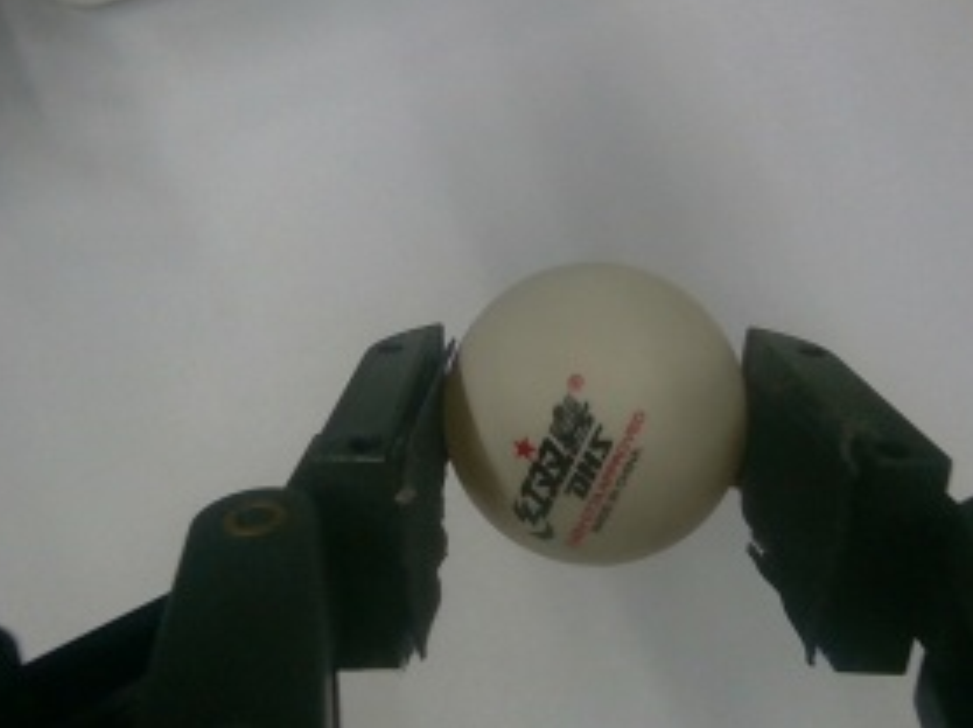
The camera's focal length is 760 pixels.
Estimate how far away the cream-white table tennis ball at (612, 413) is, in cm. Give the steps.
Real span ≈ 3.7 cm
Opposite edges: (446, 413), (743, 413)
Apparent span = 743 − 446 = 297 px
Depth = focal length × real span / apparent span = 760 × 3.7 / 297 = 9.5 cm
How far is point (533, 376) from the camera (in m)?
0.088
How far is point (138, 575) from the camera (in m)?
0.263
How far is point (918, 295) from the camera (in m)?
0.319
